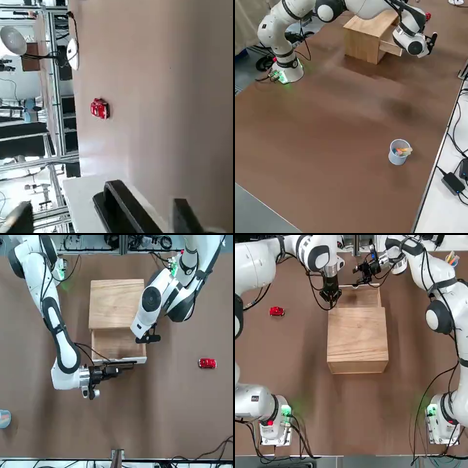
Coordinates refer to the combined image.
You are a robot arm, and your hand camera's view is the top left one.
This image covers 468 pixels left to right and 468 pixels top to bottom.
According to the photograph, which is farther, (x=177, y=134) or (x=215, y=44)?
(x=177, y=134)

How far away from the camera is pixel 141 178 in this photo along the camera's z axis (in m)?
0.554

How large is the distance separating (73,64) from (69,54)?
2.45 inches

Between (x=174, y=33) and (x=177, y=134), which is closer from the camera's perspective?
(x=174, y=33)

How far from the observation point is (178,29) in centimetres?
35.5

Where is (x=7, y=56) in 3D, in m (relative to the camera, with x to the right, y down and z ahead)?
(-0.428, -0.236, 0.969)

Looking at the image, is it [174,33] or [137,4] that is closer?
[174,33]

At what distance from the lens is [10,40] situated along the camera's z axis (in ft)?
3.029

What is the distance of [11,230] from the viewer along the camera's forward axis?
0.112m

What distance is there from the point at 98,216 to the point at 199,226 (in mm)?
139

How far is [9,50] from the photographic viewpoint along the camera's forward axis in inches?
35.02

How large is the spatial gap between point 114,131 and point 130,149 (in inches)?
4.33

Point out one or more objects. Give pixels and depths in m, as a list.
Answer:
- black bar handle (134, 222): 0.177 m

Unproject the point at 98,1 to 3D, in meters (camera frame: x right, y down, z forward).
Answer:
(-0.050, -0.326, 0.696)

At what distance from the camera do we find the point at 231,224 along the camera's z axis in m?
0.298

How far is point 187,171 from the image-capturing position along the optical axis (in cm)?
37.8

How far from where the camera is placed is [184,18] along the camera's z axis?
1.110 ft

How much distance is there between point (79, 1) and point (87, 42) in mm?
176
